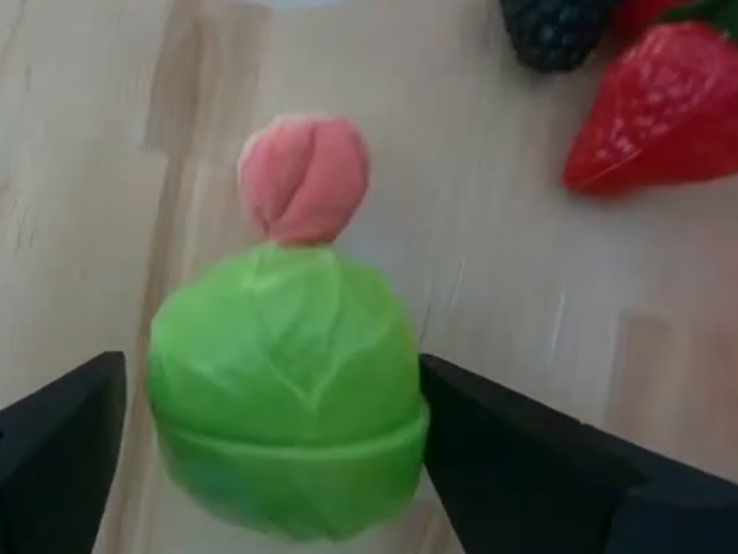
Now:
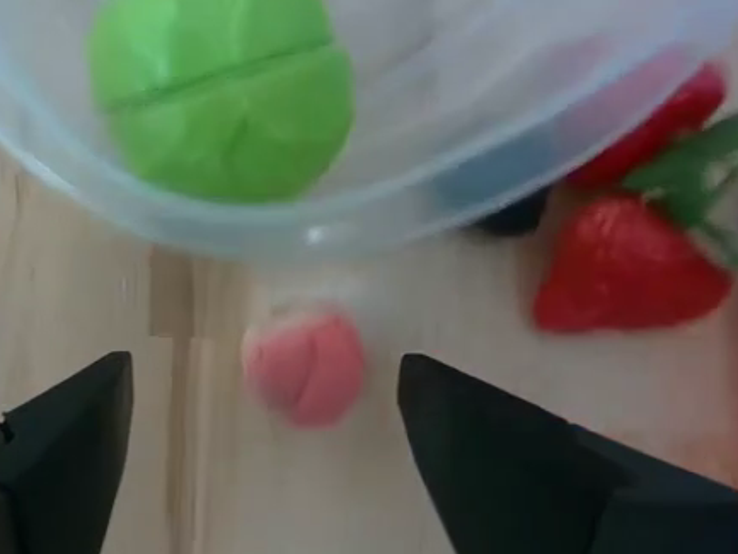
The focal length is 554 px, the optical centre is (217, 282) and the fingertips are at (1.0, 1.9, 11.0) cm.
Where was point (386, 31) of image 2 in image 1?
out of view
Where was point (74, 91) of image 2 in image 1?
out of view
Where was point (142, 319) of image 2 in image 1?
[138, 133]
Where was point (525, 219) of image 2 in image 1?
[575, 45]
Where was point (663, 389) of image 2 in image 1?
[705, 270]
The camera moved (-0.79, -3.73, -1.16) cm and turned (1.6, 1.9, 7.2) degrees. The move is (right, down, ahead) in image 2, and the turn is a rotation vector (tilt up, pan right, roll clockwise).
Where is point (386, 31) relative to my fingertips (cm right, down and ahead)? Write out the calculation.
In image 1: out of view, so can't triangulate
Depth by eye ≈ 13.8 cm
Right of the camera = (x − centre x) × depth ÷ focal length = (386 − 217) × 13.8 ÷ 554 = 4.2 cm
Down from the camera = (y − centre y) × depth ÷ focal length = (31 − 282) × 13.8 ÷ 554 = -6.3 cm
Offset = (right, down, depth) − fingertips = (4.2, -6.3, 13.8) − (1.0, 1.9, 11.0) = (3.2, -8.2, 2.8) cm
Would the fingertips close on that exact spot? no
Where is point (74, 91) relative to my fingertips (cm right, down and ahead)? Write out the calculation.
In image 1: out of view, so can't triangulate
Depth by eye ≈ 12.9 cm
Right of the camera = (x − centre x) × depth ÷ focal length = (74 − 217) × 12.9 ÷ 554 = -3.3 cm
Down from the camera = (y − centre y) × depth ÷ focal length = (91 − 282) × 12.9 ÷ 554 = -4.4 cm
Offset = (right, down, depth) − fingertips = (-3.3, -4.4, 12.9) − (1.0, 1.9, 11.0) = (-4.3, -6.3, 1.9) cm
Would the fingertips close on that exact spot? no
